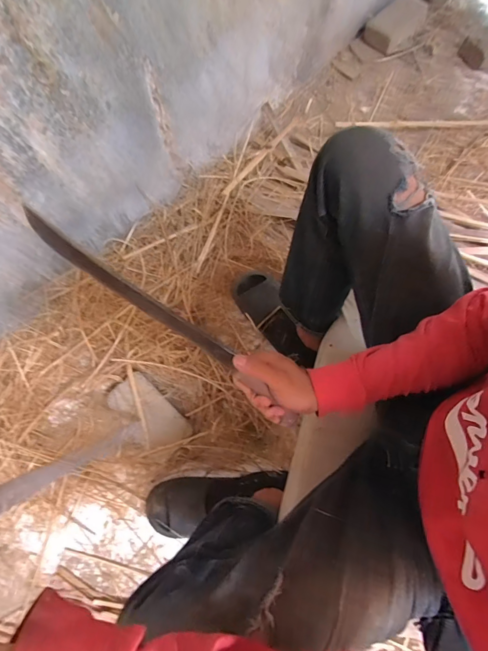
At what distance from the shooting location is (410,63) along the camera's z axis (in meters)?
1.143

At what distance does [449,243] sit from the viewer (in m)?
0.476

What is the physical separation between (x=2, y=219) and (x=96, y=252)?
0.821 feet

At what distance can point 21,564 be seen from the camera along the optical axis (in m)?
0.780

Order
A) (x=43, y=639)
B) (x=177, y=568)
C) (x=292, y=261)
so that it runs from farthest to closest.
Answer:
(x=292, y=261)
(x=177, y=568)
(x=43, y=639)

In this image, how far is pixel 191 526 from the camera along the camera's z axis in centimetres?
73.6

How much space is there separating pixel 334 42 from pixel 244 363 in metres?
1.185

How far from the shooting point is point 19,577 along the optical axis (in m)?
0.772

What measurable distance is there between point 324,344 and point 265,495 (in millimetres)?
311

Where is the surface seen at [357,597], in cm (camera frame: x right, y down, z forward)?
(12.6, 30.1, 38.4)

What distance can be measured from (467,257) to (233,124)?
728mm

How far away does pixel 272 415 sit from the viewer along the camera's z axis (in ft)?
1.517

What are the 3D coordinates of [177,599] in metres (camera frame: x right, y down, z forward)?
(-0.067, 0.276, 0.348)

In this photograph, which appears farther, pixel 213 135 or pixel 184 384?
pixel 213 135

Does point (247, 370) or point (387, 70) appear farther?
point (387, 70)

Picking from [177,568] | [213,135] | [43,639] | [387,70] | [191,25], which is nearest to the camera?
[43,639]

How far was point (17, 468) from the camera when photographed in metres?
0.802

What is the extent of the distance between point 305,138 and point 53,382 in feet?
3.304

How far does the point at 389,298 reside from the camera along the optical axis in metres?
0.513

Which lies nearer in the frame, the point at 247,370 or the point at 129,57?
the point at 247,370

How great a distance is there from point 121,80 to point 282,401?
681 millimetres

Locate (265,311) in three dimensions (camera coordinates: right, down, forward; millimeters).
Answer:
(52, -35, 841)

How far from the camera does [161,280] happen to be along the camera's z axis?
89.9 centimetres
